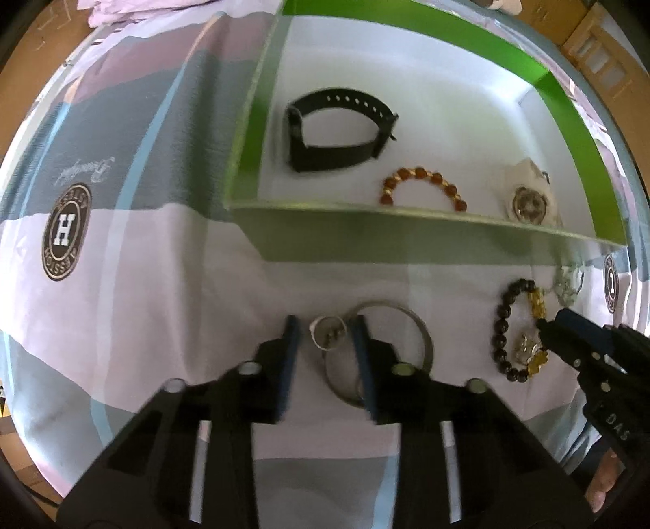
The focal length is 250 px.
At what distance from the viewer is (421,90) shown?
168mm

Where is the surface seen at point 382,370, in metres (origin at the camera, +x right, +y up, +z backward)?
(0.020, -0.038, -0.078)

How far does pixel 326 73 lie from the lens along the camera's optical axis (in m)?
0.161

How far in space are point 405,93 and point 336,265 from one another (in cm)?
15.5

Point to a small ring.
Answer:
(327, 337)

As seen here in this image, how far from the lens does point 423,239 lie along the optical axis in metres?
0.087

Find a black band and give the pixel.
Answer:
(336, 136)

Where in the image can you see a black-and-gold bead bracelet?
(514,325)

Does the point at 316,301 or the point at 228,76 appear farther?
the point at 228,76

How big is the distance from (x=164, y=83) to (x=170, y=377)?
0.787ft

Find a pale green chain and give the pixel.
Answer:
(569, 280)

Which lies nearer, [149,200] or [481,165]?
[149,200]

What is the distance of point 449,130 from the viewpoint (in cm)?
16.1

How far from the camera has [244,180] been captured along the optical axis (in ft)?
0.241

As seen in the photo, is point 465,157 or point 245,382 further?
point 465,157

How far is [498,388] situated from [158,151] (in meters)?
0.288

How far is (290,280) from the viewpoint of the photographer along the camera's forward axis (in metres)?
0.127

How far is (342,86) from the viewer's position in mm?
159

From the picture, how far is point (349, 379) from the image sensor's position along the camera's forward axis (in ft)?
0.391

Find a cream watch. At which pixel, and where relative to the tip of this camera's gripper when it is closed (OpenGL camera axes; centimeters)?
(528,200), offset (14.0, 7.5, 0.4)

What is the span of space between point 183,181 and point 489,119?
10.17 inches

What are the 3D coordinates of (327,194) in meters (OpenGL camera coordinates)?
(0.002, 0.037, -0.138)

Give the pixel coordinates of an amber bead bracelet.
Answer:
[422,189]
